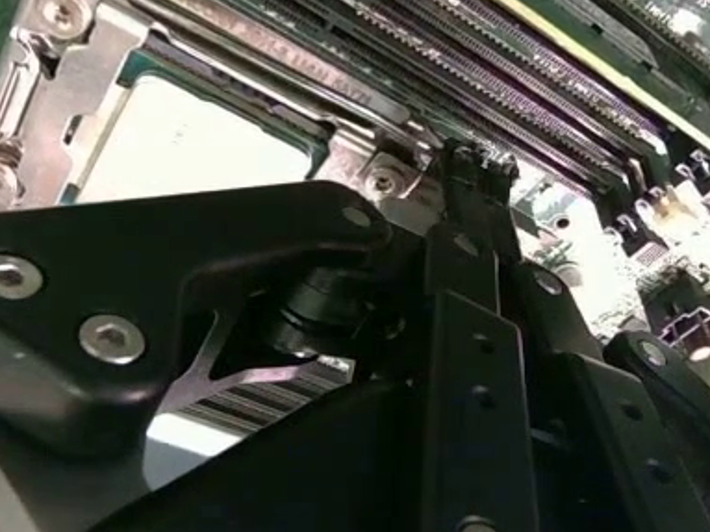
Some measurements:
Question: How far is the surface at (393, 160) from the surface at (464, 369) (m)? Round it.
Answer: Measured point to point, the surface at (393, 160) and the surface at (464, 369) are 0.07 m apart.

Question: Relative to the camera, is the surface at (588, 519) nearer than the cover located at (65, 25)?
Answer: yes

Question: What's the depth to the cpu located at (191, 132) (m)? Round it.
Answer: Along the camera's viewing axis, the cpu located at (191, 132) is 0.15 m out.

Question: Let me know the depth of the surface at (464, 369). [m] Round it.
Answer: The surface at (464, 369) has a depth from the camera of 0.09 m.

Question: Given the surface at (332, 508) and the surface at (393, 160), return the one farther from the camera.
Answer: For the surface at (332, 508) versus the surface at (393, 160), the deeper object is the surface at (393, 160).

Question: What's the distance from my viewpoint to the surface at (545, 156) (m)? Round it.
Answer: The depth of the surface at (545, 156) is 0.15 m.

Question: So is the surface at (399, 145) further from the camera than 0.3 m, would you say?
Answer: no

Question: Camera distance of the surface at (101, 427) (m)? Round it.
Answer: Seen from the camera, the surface at (101, 427) lies at a depth of 0.07 m.

